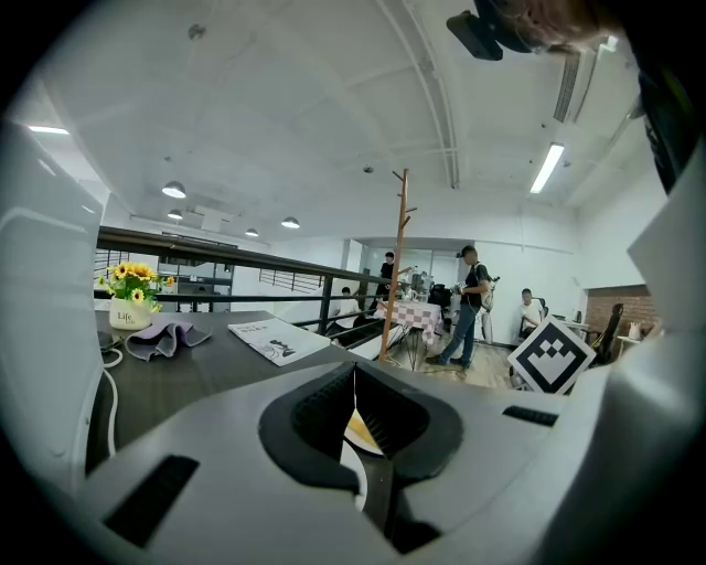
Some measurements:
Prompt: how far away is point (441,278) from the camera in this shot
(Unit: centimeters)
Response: 437 cm

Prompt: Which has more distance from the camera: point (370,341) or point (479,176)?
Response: point (479,176)

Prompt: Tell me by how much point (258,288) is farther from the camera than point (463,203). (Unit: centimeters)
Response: 312 cm

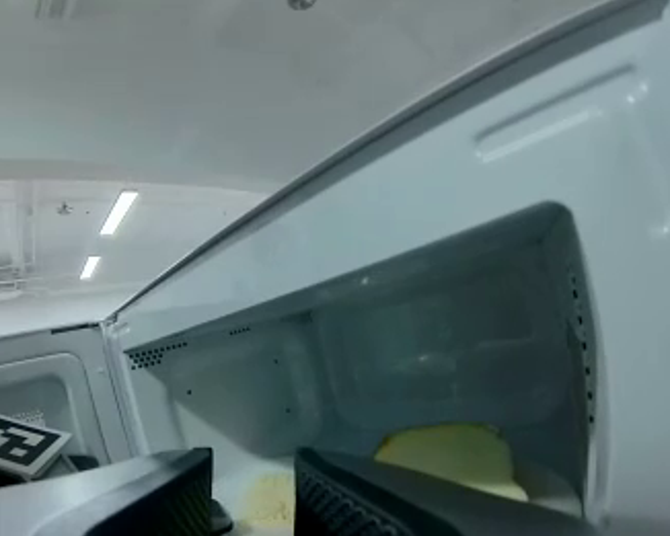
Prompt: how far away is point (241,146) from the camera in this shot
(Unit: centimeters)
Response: 240 cm

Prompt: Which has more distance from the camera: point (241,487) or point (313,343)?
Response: point (313,343)

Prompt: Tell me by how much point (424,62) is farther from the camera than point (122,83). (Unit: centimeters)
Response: 160 cm

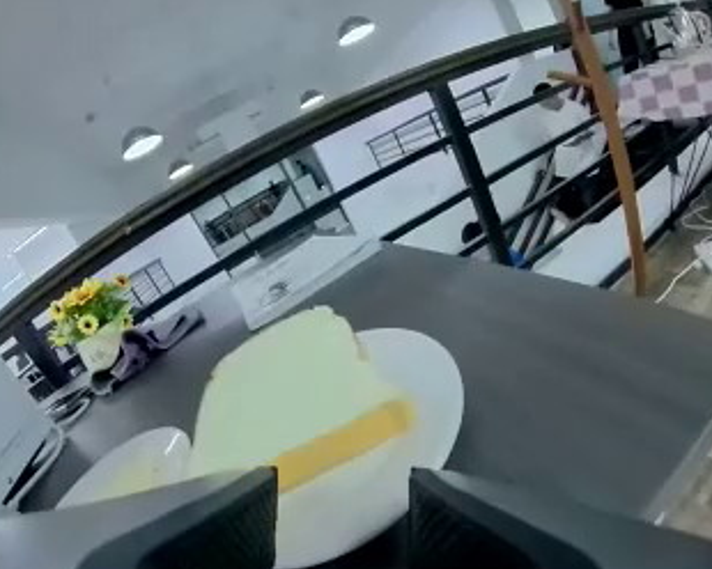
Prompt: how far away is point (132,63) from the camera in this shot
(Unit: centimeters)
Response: 322 cm

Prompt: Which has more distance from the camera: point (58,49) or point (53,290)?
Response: point (58,49)

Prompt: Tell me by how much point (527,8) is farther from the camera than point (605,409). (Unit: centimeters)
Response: 338 cm

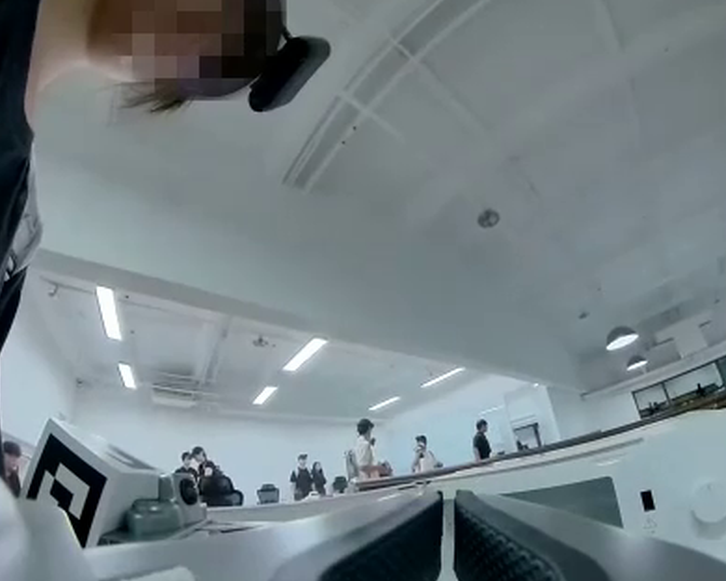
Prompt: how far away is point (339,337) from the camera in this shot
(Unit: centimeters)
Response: 247 cm

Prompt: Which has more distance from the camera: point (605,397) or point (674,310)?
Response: point (605,397)

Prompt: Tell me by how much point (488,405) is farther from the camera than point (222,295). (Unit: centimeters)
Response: 300 cm

